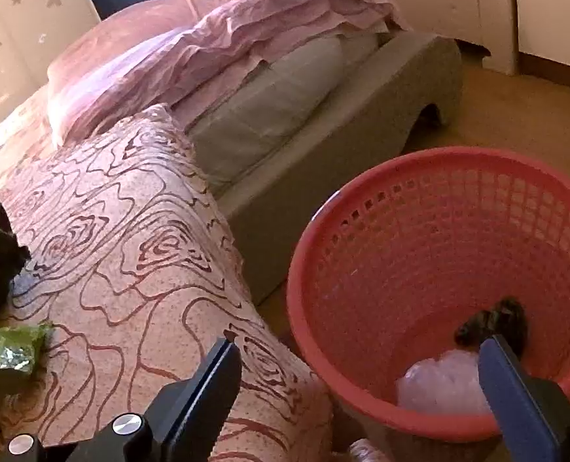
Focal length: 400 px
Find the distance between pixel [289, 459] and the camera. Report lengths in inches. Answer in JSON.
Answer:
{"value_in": 5.8}
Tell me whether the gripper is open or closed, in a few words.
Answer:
It is open.
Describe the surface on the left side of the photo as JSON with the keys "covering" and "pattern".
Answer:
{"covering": "pinkish-beige fabric", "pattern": "dark swirling lines"}
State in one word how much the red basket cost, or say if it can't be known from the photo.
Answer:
Unknown
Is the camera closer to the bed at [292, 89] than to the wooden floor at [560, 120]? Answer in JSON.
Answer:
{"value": true}
